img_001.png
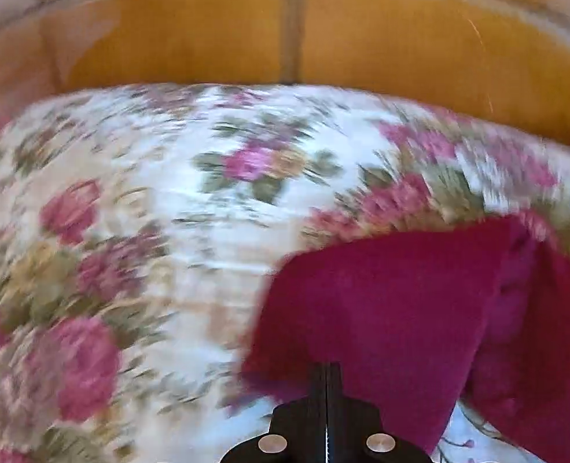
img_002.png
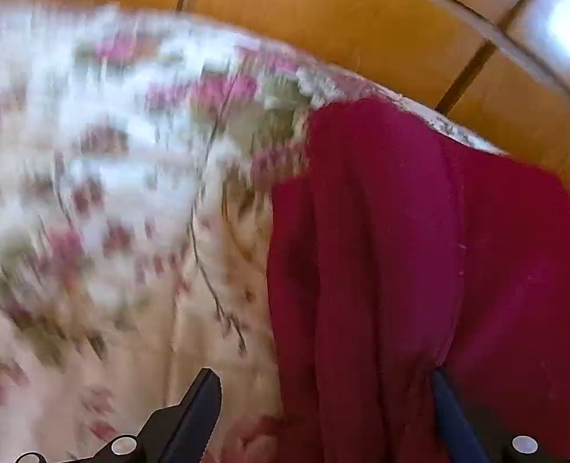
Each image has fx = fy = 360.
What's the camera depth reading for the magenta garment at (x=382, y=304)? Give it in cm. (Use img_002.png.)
Close to 11.3 cm.

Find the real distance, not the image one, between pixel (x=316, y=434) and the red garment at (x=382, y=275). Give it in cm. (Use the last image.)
Around 6.1 cm.

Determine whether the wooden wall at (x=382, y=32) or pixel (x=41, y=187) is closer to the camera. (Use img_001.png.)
Going with pixel (x=41, y=187).

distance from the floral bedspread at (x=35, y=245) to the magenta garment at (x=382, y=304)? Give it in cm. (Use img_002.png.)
Roughly 14.7 cm.

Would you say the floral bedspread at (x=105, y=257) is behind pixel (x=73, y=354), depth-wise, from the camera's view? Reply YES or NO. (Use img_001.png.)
YES

